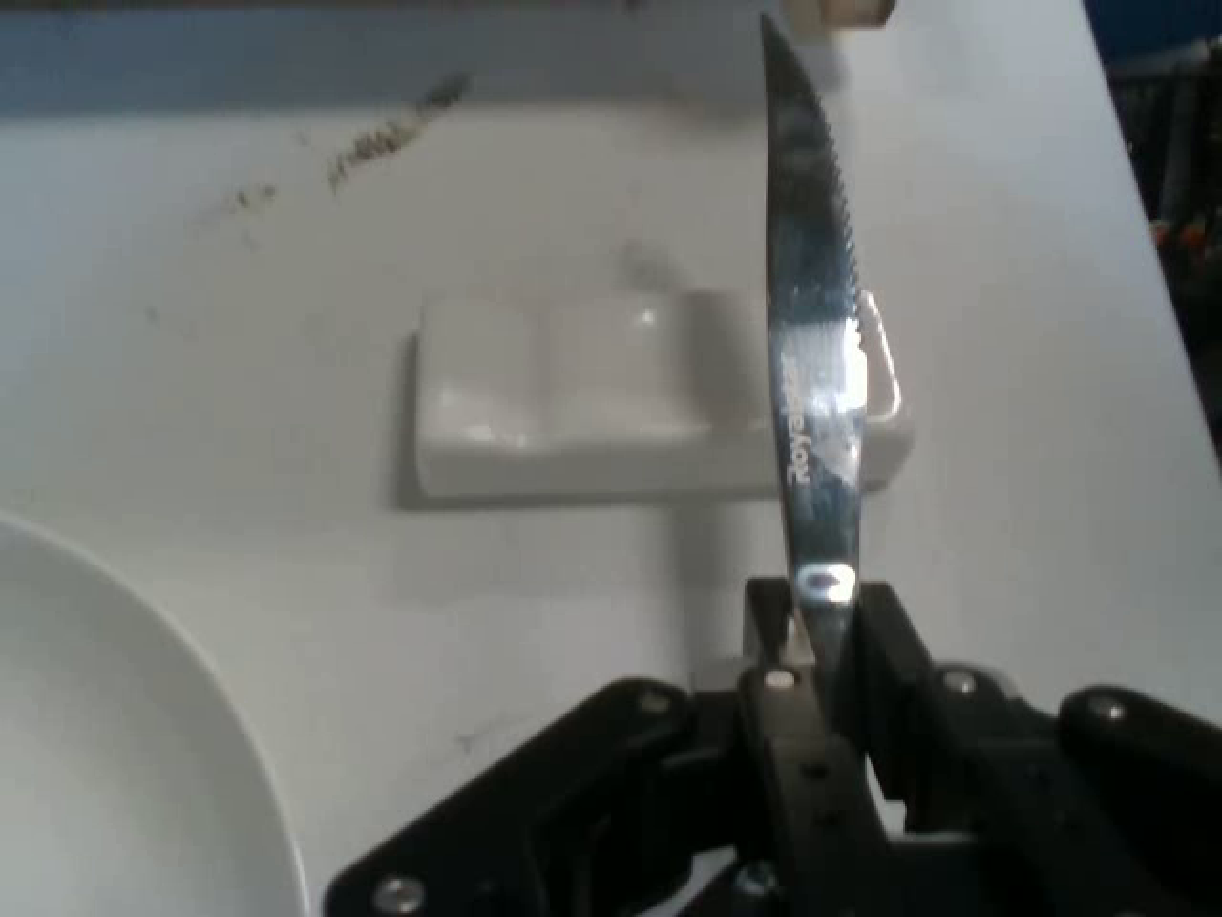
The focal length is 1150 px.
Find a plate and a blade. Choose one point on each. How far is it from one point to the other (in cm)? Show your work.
Plate: at (134, 746), depth ≈ 20.1 cm
Blade: at (810, 323), depth ≈ 18.4 cm
Offset in the image plane ≈ 13.4 cm
Depth offset = 20.1 - 18.4 = 1.7 cm
Distance = sqrt(offset in the image plane^2 + depth offset^2) = sqrt(13.4^2 + 1.7^2) = 13.5 cm
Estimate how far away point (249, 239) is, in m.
0.266
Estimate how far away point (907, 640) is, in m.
0.158
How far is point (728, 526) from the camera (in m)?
0.245
